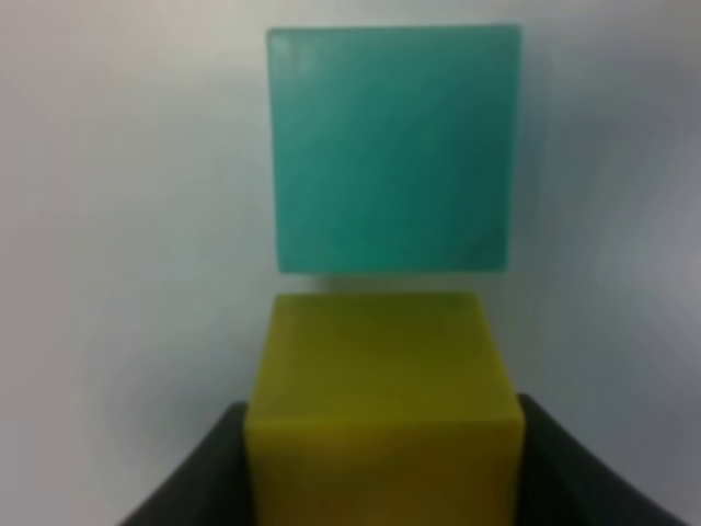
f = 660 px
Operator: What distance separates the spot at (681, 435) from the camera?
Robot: 15.3 cm.
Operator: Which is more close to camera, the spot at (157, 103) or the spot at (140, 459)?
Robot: The spot at (157, 103).
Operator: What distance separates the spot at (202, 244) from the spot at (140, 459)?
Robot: 5.6 cm.
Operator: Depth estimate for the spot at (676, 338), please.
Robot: 14.6 cm.
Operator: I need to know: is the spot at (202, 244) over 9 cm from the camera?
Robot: Yes.
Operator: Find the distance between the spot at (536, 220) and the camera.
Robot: 14.7 cm.
